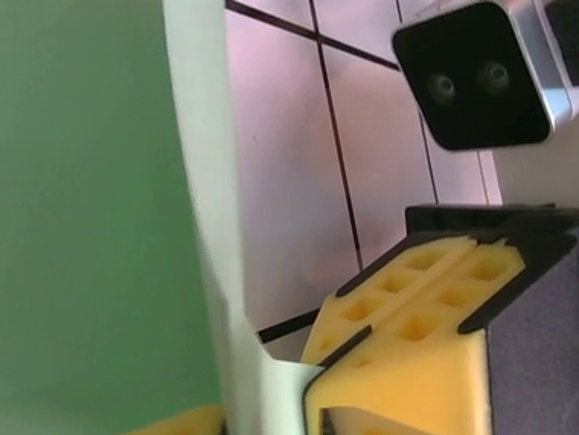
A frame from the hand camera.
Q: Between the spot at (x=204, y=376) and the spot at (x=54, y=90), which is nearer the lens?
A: The spot at (x=54, y=90)
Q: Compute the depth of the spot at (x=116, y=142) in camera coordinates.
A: 13.7 cm
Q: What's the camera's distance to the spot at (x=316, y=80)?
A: 22.5 cm
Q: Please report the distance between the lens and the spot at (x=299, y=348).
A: 18.4 cm
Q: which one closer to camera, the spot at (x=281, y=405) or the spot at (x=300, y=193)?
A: The spot at (x=281, y=405)
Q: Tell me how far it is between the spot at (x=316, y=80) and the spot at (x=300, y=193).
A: 5.0 cm
